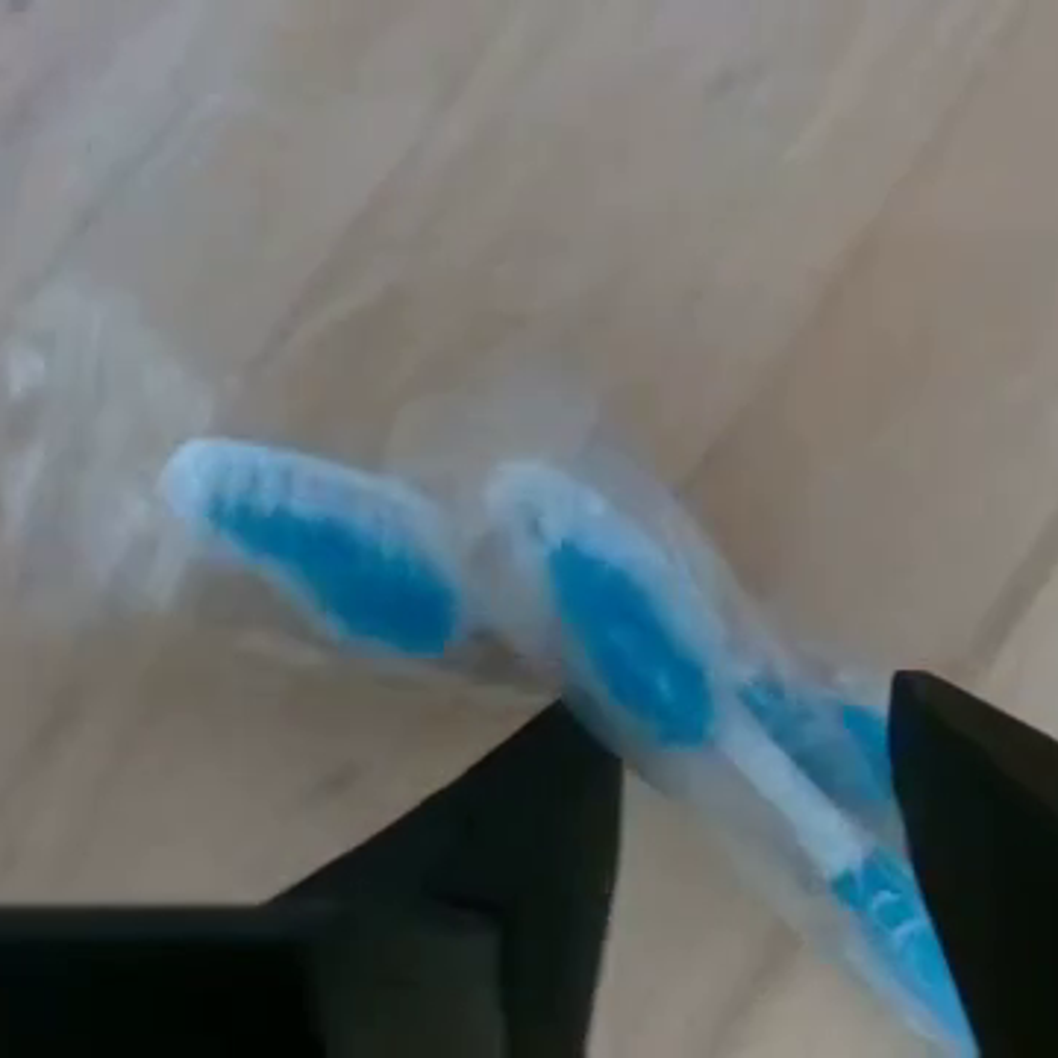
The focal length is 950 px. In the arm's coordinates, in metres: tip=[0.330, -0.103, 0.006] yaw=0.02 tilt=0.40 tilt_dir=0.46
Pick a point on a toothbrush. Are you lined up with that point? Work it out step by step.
Toothbrush: at (639, 627)
Where the gripper would land: (738, 693)
Error right in the picture ≈ -0.013 m
Error up in the picture ≈ 0.009 m
Picture right, in the arm's axes = (cos(yaw), sin(yaw)) = (cos(0.02), sin(0.02)) = (1.000, 0.020)
Picture up, in the arm's axes = (-sin(yaw), cos(yaw)) = (-0.020, 1.000)
Move = error right × picture right + error up × picture up = -0.013 × (1.000, 0.020) + 0.009 × (-0.020, 1.000) = (-0.013, 0.009) m
Target = tip + move = (0.330, -0.103) + (-0.013, 0.009) = (0.317, -0.094) m
Distance to move = √((-0.013)² + 0.009²) = 0.016 m
Lined up (within 0.02 m)? 0.016 < 0.02, so yes
